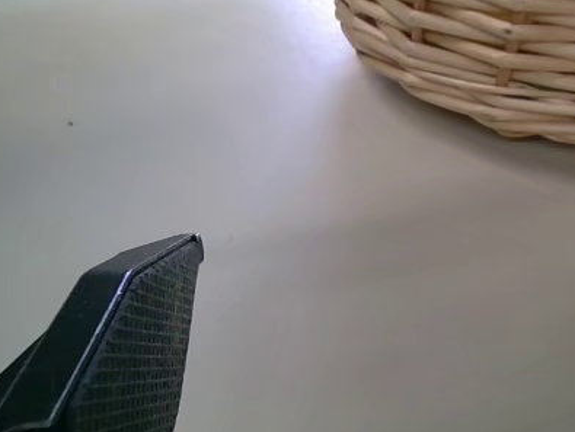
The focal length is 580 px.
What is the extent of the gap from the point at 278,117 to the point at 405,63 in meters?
0.058

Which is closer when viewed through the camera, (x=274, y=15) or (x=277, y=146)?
(x=277, y=146)

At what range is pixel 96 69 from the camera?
27.9cm

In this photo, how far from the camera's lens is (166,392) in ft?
0.269

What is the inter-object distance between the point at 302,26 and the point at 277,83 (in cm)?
5.6

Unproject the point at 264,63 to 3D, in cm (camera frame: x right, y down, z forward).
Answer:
(-1.0, -7.1, 27.2)

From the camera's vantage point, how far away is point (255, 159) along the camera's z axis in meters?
0.216

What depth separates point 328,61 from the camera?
26.8cm

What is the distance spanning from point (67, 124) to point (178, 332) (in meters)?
0.180

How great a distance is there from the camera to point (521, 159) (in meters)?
0.203

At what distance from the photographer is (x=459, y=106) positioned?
196 millimetres

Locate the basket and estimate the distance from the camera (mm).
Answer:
[571,10], 162 mm

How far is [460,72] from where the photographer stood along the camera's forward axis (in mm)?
190

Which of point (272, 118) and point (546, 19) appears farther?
point (272, 118)

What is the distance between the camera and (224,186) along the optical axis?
0.672 ft

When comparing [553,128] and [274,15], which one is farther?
[274,15]

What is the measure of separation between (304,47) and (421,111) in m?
0.077

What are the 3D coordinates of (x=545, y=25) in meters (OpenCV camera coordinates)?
(0.079, -0.058, 0.169)
